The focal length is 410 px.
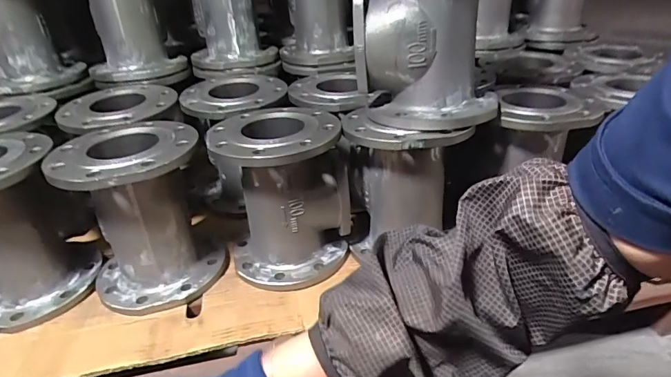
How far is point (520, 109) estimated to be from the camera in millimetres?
676

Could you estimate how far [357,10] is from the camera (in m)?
0.59

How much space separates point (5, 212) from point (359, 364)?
599mm

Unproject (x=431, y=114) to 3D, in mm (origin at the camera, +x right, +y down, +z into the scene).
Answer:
(143, -109, 614)

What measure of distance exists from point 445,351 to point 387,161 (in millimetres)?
404

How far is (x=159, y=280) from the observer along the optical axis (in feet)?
2.21

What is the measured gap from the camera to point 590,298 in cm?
23.3

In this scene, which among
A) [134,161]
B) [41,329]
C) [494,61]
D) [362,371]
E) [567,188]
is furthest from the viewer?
[494,61]

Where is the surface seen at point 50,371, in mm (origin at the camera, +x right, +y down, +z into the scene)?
(-389, 251, 567)

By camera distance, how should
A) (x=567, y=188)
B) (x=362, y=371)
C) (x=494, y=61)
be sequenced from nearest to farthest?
(x=567, y=188), (x=362, y=371), (x=494, y=61)

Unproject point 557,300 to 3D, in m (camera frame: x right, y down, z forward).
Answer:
(0.135, 0.068, 0.252)

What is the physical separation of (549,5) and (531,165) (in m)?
0.99

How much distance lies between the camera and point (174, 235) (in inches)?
26.70

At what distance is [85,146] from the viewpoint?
2.084 ft

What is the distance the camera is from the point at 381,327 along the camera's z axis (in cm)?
27.9

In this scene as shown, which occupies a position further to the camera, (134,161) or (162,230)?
(162,230)

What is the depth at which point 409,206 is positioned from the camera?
715 mm

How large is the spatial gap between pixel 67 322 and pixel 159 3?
89.6 centimetres

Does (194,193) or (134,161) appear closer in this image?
(134,161)

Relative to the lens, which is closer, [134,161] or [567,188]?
[567,188]

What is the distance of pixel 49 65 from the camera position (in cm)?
88.1

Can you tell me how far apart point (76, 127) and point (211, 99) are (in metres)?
0.23

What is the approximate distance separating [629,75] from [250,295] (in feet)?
2.70
